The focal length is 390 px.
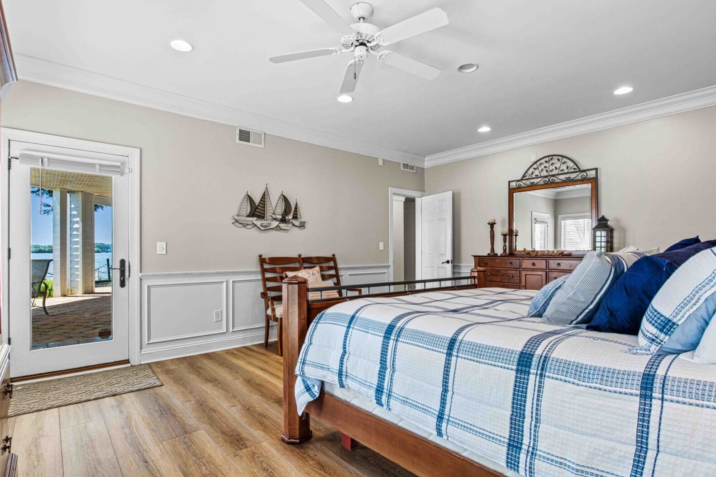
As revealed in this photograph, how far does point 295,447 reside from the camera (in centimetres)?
201

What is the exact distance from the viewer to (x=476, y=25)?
2.51 meters

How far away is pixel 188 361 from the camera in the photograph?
356cm

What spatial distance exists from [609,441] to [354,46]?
2.36 meters

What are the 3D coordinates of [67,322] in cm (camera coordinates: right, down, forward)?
(-239, 69, 316)

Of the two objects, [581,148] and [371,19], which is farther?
[581,148]

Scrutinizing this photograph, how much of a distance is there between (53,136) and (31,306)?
1358 mm

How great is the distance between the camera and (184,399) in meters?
2.65

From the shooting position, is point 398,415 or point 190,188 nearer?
point 398,415

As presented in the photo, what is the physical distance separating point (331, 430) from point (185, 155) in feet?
9.39

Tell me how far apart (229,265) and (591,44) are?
11.9 ft

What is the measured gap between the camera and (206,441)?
2079 millimetres

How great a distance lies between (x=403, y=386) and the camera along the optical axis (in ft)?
4.79

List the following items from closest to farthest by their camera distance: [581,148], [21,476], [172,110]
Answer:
1. [21,476]
2. [172,110]
3. [581,148]

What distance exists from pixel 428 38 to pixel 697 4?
1557 mm

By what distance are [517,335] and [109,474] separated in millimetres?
1911

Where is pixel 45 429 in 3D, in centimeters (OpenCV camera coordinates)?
(-180, 110, 222)

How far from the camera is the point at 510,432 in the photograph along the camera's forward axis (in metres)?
1.15

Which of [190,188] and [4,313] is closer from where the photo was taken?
[4,313]

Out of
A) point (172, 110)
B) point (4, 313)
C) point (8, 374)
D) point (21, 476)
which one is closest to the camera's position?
point (8, 374)

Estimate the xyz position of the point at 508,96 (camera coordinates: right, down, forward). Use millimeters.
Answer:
(1416, -1329, 3633)

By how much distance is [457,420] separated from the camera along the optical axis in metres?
1.28

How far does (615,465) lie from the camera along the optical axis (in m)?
0.97
